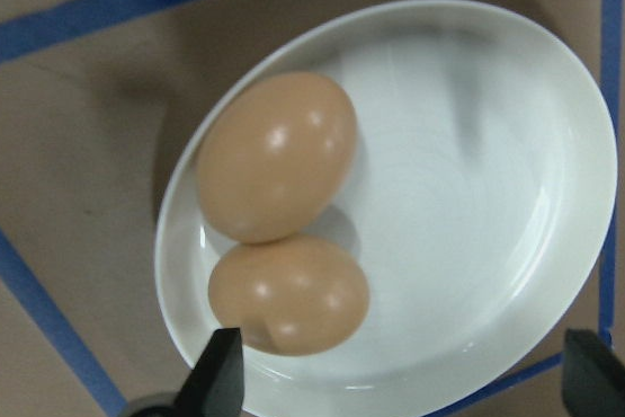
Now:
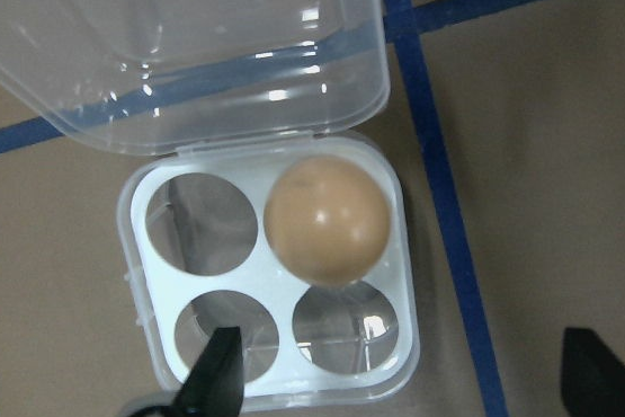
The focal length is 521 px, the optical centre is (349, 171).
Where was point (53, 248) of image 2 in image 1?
out of view
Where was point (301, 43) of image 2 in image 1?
out of view
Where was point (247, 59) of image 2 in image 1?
out of view
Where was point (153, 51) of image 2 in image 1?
out of view
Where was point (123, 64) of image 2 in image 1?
out of view
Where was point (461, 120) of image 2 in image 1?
out of view
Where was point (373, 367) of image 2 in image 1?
out of view
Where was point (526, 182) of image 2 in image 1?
out of view
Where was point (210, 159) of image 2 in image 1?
out of view
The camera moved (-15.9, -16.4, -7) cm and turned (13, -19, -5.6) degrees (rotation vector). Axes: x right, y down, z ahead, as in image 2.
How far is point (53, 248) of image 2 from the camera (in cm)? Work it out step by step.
In image 1: out of view, so can't triangulate
Estimated depth ≈ 22.9 cm
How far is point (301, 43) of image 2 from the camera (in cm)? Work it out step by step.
In image 1: out of view, so can't triangulate
Estimated depth ≈ 20.1 cm
